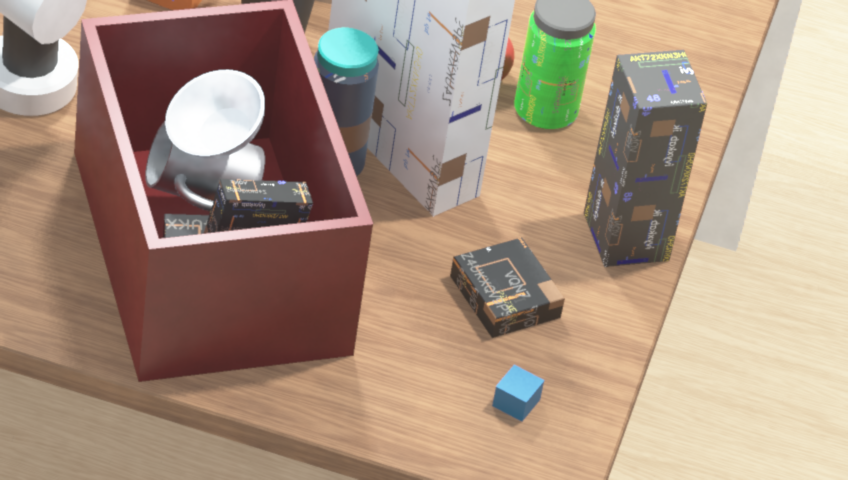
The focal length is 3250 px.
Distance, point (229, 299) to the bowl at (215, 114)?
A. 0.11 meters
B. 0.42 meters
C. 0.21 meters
C
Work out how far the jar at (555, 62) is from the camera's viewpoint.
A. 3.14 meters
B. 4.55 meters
A
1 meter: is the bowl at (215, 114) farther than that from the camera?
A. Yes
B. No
A
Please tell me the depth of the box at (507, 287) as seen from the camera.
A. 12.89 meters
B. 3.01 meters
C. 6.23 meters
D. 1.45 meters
B
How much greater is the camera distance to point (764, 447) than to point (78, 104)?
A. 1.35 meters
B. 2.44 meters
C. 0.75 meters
C
